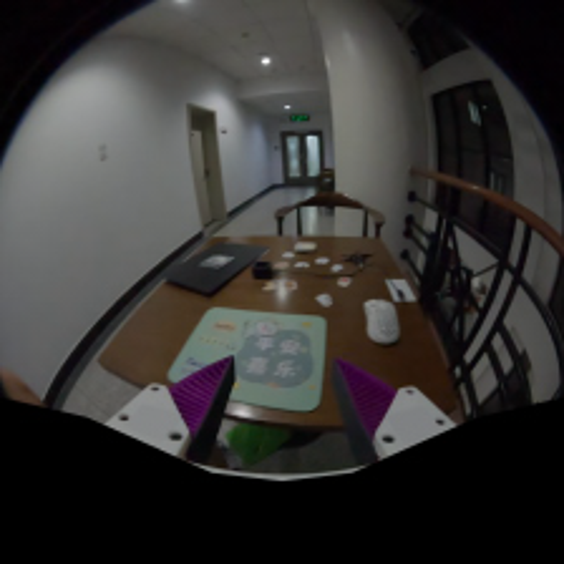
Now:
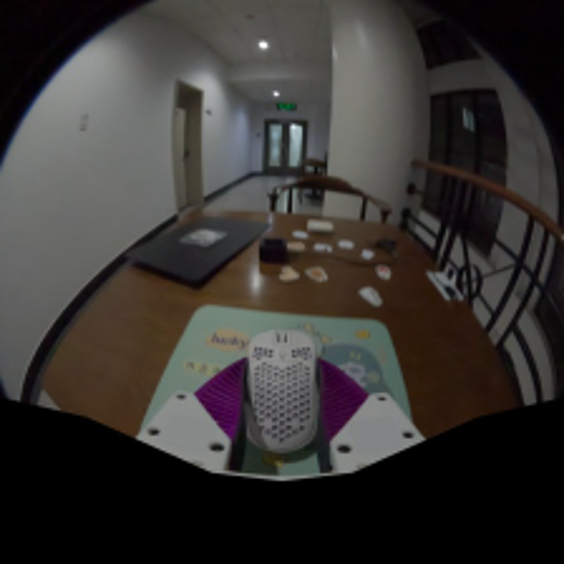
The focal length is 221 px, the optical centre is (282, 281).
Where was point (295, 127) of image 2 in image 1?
[311, 137]
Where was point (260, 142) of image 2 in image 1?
[278, 154]
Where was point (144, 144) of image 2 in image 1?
[165, 168]
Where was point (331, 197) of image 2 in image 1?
[339, 210]
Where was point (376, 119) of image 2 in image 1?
[372, 132]
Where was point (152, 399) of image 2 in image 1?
[177, 356]
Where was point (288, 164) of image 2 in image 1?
[307, 175]
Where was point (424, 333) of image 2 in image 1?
[357, 326]
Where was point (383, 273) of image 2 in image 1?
[343, 282]
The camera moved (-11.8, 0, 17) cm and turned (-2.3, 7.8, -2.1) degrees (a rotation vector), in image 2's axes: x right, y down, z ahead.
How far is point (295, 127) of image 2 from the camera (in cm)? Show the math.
In image 1: (311, 137)
Lens distortion: too large to triangulate
Estimated depth ≈ 537.8 cm
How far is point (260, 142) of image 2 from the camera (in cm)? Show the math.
In image 1: (278, 154)
Lens distortion: too large to triangulate
Estimated depth ≈ 573.1 cm
